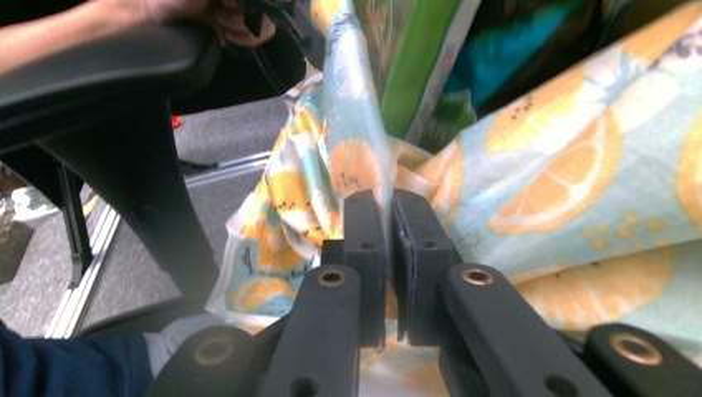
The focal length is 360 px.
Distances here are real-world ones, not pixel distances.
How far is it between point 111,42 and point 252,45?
0.320 feet

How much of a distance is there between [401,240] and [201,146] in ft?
5.141

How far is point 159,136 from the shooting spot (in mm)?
288

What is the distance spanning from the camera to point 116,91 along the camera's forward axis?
220 mm

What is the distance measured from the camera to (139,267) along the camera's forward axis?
3.526 feet

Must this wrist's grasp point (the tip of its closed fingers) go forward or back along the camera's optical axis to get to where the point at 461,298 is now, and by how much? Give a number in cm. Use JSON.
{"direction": "back", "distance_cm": 5.0}

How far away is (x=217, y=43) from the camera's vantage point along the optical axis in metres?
0.267

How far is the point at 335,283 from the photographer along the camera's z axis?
67 millimetres

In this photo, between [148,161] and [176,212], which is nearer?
[148,161]

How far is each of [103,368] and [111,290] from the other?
0.956 m

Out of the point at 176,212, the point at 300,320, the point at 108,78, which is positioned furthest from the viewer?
the point at 176,212

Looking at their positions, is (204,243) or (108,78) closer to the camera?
(108,78)

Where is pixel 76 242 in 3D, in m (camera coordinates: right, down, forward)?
(-0.855, 0.139, 1.117)

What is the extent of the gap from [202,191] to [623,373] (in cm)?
137.8

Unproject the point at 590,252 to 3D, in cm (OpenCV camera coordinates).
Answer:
(5.5, 1.3, 8.2)

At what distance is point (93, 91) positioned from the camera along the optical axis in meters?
0.218

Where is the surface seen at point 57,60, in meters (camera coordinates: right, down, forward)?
(-0.194, -0.091, 0.236)

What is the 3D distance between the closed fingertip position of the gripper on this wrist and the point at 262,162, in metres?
1.261

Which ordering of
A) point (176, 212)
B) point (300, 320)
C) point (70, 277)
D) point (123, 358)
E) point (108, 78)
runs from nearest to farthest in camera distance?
point (300, 320), point (108, 78), point (123, 358), point (176, 212), point (70, 277)

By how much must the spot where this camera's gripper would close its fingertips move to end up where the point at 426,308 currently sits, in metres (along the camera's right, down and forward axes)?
(0.008, 0.018, -0.034)

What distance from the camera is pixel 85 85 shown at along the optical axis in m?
0.217

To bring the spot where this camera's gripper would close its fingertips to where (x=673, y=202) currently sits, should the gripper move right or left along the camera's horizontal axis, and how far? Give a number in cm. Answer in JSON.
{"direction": "right", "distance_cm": 5.7}

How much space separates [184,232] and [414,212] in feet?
1.106

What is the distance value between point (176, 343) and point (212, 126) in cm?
144.1

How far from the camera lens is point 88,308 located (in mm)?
1014

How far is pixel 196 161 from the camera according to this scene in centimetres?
143.3

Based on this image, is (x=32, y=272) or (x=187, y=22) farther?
(x=32, y=272)
